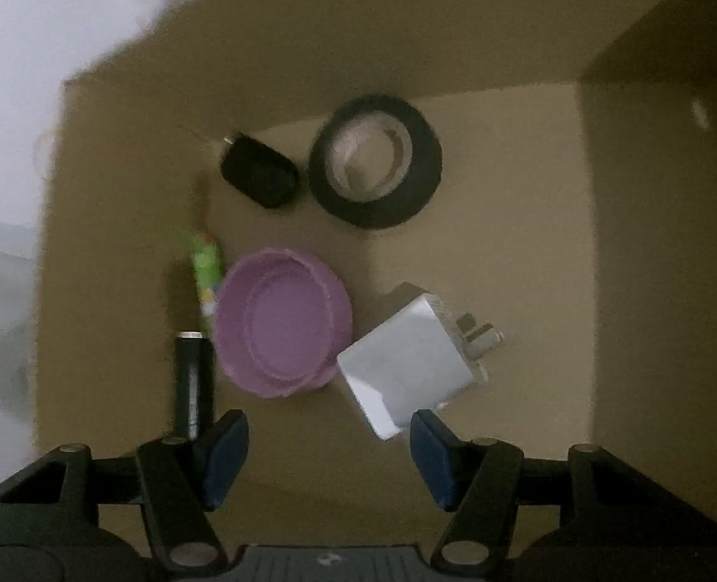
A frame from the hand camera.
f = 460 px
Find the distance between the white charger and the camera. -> 18.3 centimetres
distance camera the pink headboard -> no pink headboard in view
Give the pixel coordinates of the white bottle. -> not in this picture
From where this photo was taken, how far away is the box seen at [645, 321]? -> 16.8 centimetres
